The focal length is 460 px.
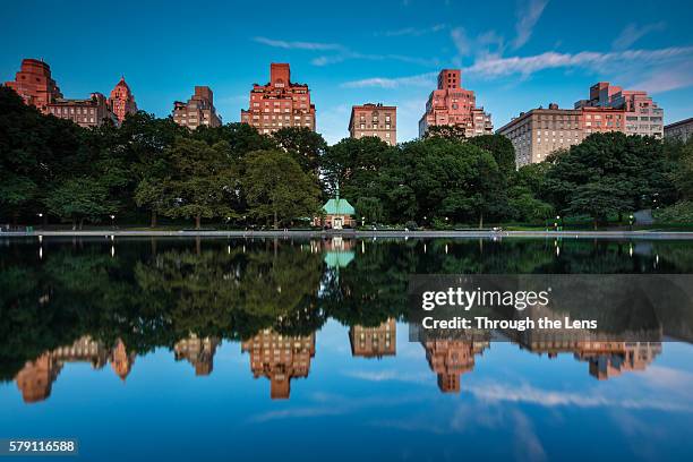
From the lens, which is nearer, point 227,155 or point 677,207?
point 677,207

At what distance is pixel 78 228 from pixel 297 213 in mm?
25133

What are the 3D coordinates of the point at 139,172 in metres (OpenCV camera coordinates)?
(-24.00, -6.77, 53.97)

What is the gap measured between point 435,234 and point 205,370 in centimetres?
3969

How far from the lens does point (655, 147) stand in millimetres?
54312

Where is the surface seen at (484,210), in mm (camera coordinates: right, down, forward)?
(15699, -2390, 53031)

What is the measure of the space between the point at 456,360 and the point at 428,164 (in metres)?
48.1

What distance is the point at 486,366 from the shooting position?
5.68 m

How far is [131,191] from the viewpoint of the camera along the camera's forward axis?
184ft

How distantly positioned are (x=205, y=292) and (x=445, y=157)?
44.9m

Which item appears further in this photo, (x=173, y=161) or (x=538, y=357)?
(x=173, y=161)

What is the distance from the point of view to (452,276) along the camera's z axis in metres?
12.7

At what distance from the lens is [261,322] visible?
25.4ft

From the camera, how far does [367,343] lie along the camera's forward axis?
682cm

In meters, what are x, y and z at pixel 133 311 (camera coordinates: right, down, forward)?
(-3.86, 1.46, 8.41)

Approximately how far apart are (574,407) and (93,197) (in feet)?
177

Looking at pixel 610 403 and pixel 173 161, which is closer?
pixel 610 403

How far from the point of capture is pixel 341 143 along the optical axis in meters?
66.3

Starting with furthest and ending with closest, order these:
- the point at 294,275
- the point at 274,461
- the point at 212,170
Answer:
1. the point at 212,170
2. the point at 294,275
3. the point at 274,461

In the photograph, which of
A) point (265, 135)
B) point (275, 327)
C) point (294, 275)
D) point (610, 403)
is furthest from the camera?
point (265, 135)

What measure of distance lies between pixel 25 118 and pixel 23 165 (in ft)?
17.4

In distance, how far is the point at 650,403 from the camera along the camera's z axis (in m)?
4.60

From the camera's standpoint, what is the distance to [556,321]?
7.90m
